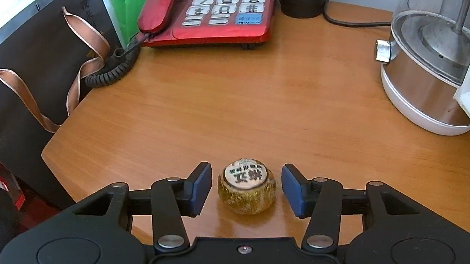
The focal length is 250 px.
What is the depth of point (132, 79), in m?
0.307
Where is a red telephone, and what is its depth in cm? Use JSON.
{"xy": [218, 5], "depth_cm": 31.6}
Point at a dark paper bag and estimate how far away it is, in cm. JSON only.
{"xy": [32, 59], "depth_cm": 22.5}
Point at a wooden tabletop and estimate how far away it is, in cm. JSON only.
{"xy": [262, 100], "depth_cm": 25.4}
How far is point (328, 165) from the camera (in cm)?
19.5
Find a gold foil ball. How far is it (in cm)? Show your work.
Position in the image: (247, 190)
Opposite edges: (217, 187), (276, 187)
Apparent size = 276 - 217 = 59 px
Real size: about 3.9 cm
Distance = focal length * real size / apparent size = 250 * 3.9 / 59 = 16.5 cm
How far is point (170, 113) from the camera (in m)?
0.255
